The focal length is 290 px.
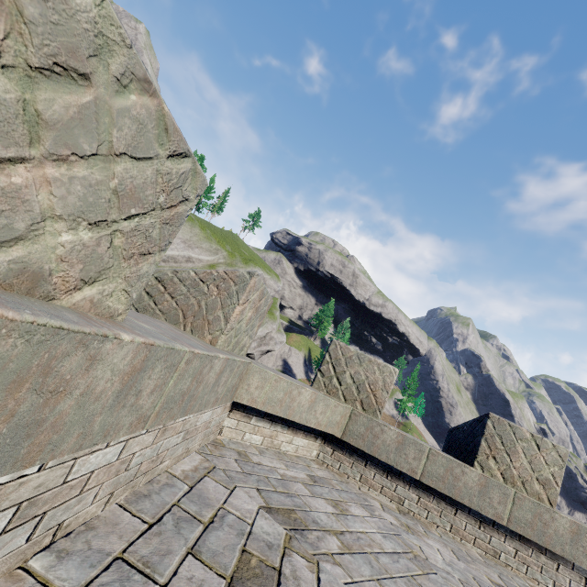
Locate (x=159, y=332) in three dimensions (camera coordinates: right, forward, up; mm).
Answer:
(-913, 1994, -265)

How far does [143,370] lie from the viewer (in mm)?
1482

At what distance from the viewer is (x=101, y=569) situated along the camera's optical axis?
1426 millimetres

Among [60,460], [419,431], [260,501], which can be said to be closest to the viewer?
[60,460]

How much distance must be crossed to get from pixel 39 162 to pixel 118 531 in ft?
6.30

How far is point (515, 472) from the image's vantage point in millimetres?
4898

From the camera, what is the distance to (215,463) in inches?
120

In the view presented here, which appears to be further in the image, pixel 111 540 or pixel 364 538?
pixel 364 538

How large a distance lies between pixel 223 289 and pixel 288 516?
2369 millimetres

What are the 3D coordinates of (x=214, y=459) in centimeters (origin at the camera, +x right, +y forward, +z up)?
(-84, 312, -177)

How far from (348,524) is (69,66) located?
163 inches

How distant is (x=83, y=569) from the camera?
136cm

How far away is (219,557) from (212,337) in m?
1.89

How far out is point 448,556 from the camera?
3.68m

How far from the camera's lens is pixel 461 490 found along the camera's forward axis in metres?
4.58

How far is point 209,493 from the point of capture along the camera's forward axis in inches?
97.0

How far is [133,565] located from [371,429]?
4.10 metres

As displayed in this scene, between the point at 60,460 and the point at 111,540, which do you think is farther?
the point at 111,540

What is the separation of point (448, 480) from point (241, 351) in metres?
3.84

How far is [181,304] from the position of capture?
3.38m

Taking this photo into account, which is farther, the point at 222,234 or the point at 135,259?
the point at 222,234

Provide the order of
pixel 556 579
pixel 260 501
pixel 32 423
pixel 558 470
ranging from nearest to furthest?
pixel 32 423 < pixel 260 501 < pixel 556 579 < pixel 558 470

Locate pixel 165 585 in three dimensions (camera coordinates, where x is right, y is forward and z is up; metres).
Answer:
(-0.65, 1.49, -1.49)
